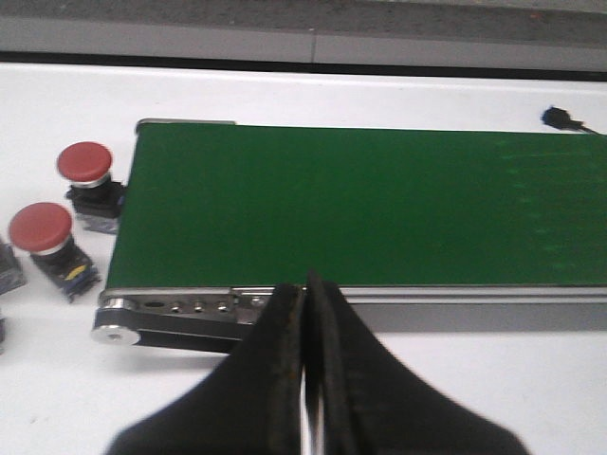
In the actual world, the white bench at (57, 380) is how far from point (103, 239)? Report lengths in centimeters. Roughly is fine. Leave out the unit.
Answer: 11
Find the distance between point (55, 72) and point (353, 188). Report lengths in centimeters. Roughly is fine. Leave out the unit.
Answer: 37
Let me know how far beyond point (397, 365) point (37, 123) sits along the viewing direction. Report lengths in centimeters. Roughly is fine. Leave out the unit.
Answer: 38
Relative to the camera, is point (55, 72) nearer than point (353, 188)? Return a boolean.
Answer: False
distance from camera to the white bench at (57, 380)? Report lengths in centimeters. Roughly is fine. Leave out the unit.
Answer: 31
